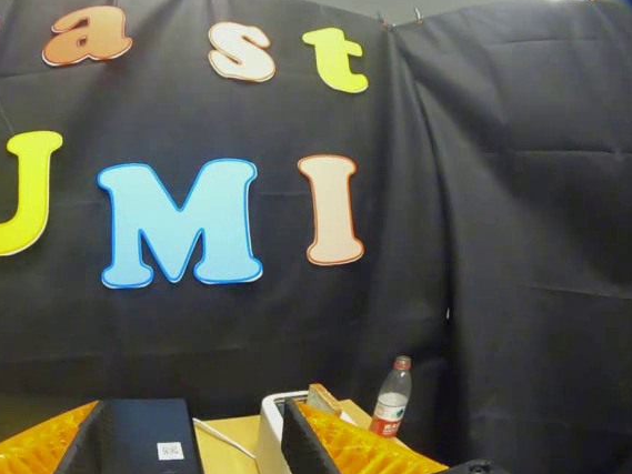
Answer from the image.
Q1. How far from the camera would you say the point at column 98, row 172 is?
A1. 61.1 centimeters

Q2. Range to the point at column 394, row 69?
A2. 97.5 centimeters

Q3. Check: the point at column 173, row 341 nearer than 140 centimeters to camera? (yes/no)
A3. yes

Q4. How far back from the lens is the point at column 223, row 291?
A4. 73.2 centimeters

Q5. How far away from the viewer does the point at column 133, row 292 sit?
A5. 64.0 centimeters

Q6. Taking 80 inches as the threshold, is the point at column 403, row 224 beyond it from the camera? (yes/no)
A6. no

